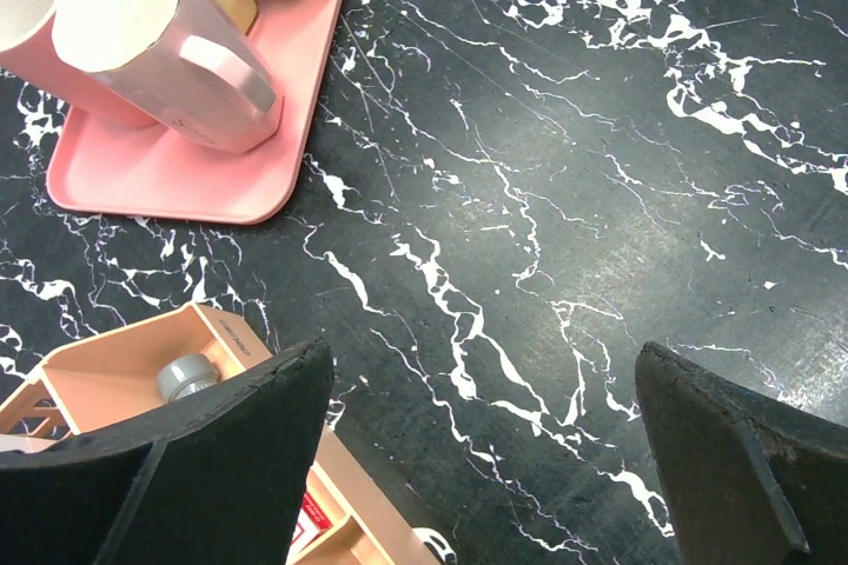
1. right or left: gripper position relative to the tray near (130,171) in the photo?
right
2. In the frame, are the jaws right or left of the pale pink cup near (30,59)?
right
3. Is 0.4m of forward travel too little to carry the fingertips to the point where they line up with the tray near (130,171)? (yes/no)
no
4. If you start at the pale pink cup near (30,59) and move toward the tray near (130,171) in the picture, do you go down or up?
down
